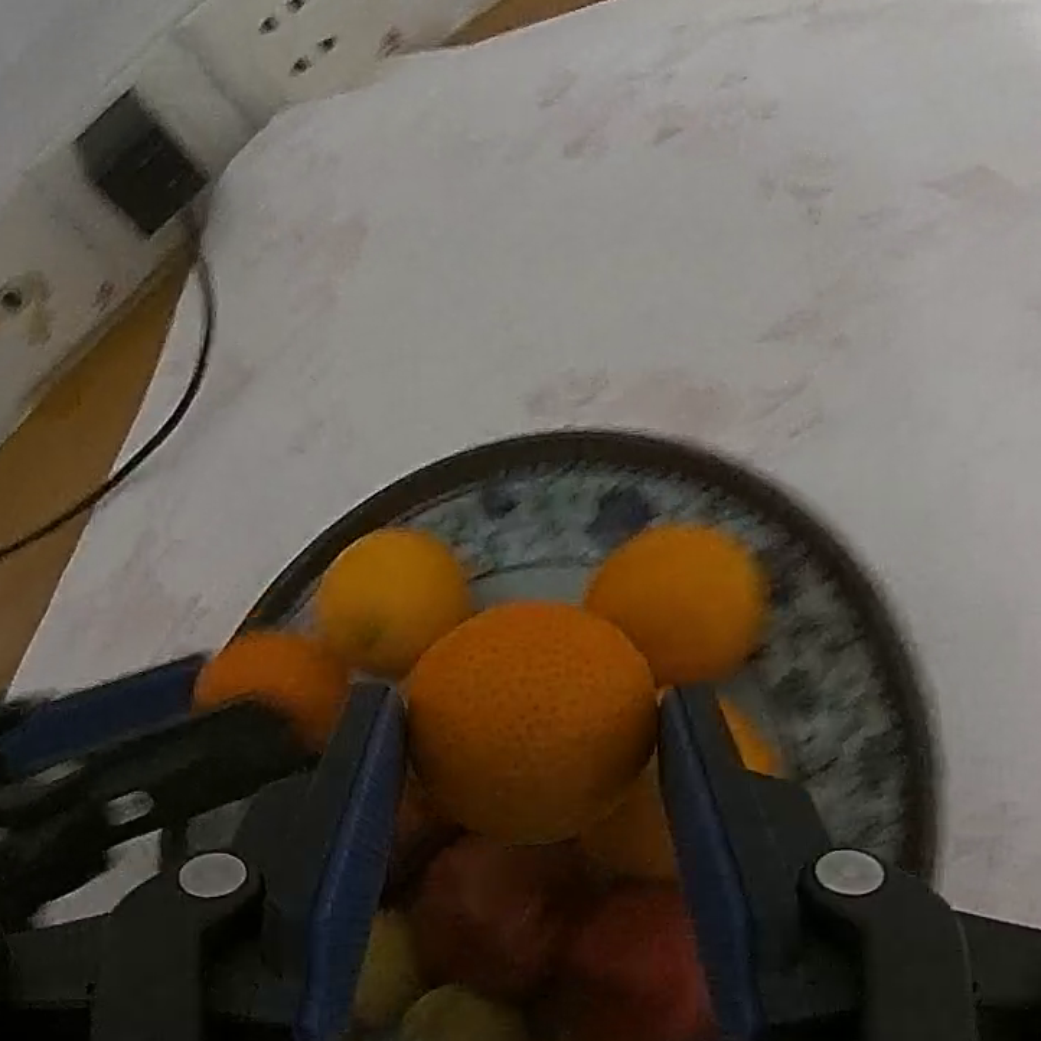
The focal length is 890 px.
true width of the large orange:
0.036 metres
the large orange depth value:
0.112 metres
